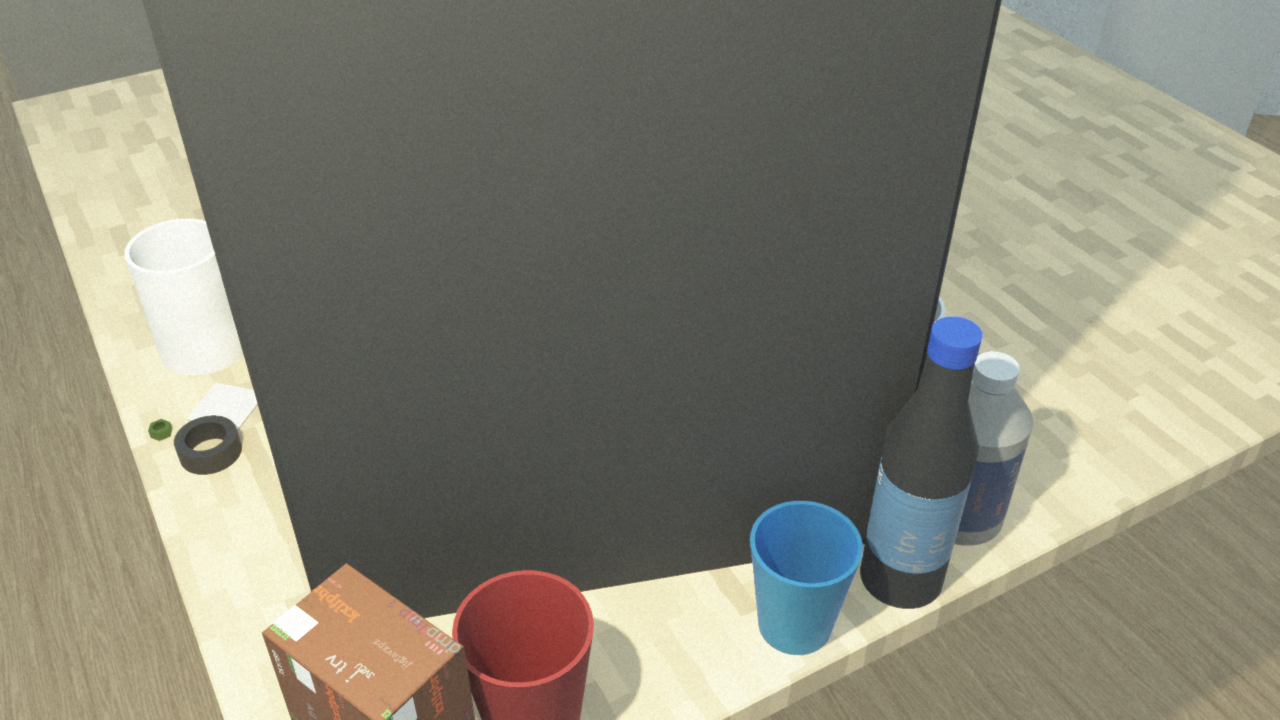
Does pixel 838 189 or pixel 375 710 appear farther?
pixel 838 189

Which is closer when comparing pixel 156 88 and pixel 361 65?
pixel 361 65

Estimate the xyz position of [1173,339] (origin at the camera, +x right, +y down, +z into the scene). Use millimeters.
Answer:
(481, -18, 1073)

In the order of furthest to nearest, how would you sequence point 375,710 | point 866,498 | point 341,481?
1. point 866,498
2. point 341,481
3. point 375,710

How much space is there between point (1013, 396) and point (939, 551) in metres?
0.12

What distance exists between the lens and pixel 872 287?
72.6 centimetres

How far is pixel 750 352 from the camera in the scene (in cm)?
74.0

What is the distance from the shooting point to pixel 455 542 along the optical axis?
2.610 feet

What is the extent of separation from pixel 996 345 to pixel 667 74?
0.57 m

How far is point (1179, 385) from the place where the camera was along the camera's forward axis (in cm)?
102.7

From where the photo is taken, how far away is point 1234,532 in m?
2.05

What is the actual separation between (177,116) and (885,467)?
478mm

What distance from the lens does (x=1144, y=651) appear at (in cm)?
186.2

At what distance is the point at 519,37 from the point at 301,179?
5.18 inches

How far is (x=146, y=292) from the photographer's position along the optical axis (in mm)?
980

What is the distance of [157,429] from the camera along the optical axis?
981 mm

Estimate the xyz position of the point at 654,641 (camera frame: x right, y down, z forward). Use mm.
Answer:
(10, 195, 826)

